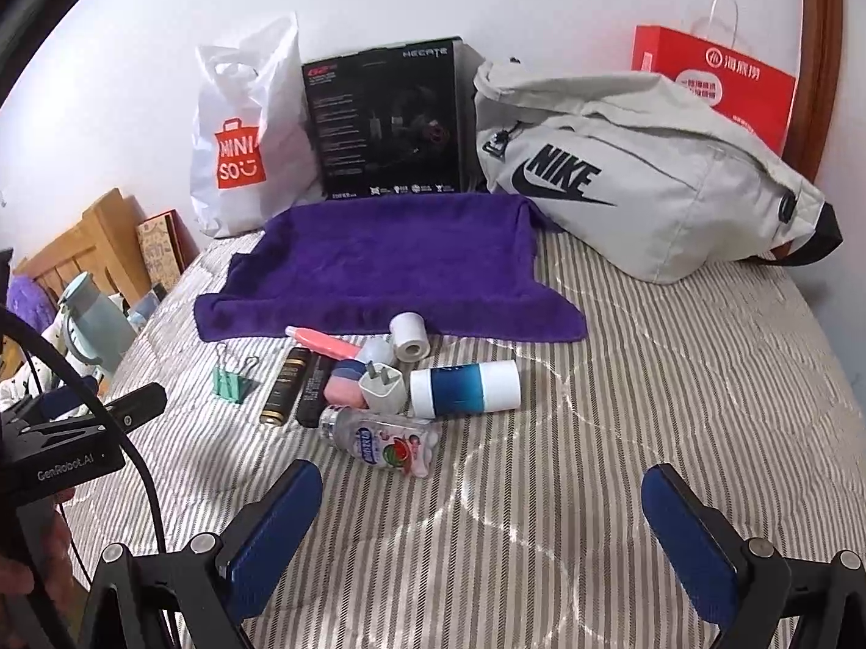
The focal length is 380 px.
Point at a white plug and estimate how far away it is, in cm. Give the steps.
Pixel: (384, 387)
Opposite edges: (362, 395), (404, 382)
Span in pixels = √((404 - 362)² + (395 - 382)²) = 44 px
Physical span ≈ 3.3 cm
Distance = focal length × physical span / span in pixels = 380 × 3.3 / 44 = 28.5 cm
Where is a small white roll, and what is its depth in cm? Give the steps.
Pixel: (409, 337)
Opposite edges: (402, 313), (416, 361)
Span in pixels = √((416 - 402)² + (361 - 313)²) = 50 px
Physical span ≈ 4.2 cm
Distance = focal length × physical span / span in pixels = 380 × 4.2 / 50 = 31.9 cm
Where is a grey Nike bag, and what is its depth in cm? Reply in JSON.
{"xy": [628, 180], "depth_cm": 31.5}
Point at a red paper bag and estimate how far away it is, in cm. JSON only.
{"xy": [719, 82], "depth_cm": 31.4}
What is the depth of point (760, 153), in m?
0.236
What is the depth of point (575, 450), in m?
0.253
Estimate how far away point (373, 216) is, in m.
0.452
